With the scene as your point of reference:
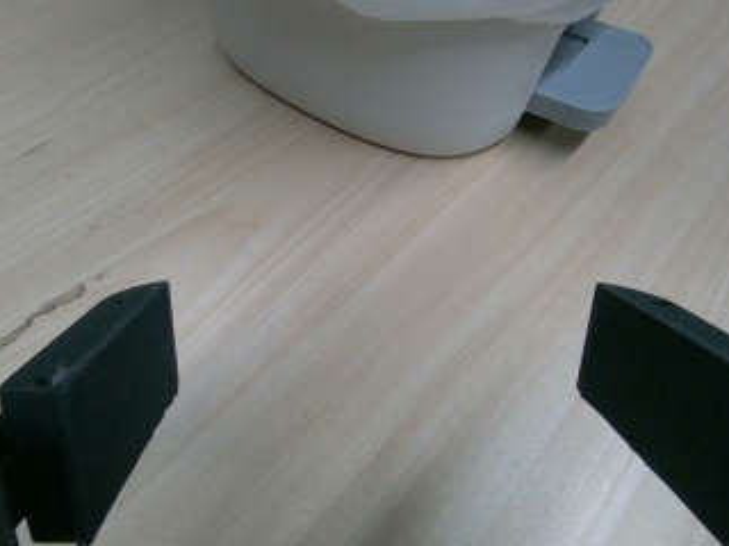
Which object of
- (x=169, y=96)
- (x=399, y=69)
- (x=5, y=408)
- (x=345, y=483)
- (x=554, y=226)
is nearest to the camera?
(x=5, y=408)

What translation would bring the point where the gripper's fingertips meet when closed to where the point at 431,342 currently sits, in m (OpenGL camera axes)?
(0.021, -0.017, -0.063)

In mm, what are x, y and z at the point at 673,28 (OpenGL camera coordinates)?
(179, 143, -297)

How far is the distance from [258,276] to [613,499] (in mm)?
138

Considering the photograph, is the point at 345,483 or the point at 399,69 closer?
the point at 345,483

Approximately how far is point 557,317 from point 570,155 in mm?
88

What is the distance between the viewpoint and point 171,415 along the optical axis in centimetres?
15.6

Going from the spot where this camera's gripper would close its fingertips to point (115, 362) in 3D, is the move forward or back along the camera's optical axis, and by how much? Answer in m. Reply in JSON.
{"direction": "back", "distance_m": 0.040}

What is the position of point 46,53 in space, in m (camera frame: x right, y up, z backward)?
(-0.169, 0.117, -0.251)

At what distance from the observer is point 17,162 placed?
208 mm

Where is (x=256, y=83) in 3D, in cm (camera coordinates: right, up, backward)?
(-5.3, 9.4, -24.0)

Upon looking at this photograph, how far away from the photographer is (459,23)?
16.5cm

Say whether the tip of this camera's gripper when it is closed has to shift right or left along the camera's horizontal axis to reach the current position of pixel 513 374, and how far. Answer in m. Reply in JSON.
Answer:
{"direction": "right", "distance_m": 0.048}

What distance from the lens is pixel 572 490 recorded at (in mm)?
154

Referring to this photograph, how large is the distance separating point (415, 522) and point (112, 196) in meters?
0.169

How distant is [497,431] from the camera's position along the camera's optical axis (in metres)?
0.162

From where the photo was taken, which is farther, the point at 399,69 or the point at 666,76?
the point at 666,76

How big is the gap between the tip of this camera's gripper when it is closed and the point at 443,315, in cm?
7.4

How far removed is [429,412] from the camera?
16.4 cm

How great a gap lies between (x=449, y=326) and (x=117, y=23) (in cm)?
24.8

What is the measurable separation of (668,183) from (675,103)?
60 millimetres

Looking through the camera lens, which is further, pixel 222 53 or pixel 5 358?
pixel 222 53

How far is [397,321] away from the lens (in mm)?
180

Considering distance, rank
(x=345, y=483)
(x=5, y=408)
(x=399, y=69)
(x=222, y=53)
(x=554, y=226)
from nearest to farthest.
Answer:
(x=5, y=408), (x=345, y=483), (x=399, y=69), (x=554, y=226), (x=222, y=53)

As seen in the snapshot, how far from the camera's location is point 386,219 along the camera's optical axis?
205 mm

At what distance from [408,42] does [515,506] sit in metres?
0.156

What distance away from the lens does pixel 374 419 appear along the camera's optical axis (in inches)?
6.33
